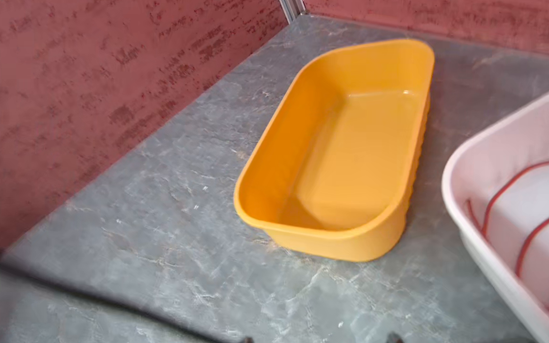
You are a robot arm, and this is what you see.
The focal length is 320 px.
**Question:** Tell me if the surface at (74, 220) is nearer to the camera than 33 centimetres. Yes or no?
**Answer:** No.

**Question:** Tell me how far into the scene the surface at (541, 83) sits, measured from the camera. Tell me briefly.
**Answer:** The depth at the surface at (541, 83) is 30.6 centimetres.

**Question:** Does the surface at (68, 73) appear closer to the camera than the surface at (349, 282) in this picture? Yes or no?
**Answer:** No.

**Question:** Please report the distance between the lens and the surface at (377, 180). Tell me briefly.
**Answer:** The depth at the surface at (377, 180) is 32.5 centimetres.

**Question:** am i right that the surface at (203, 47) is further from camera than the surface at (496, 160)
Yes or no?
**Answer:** Yes.

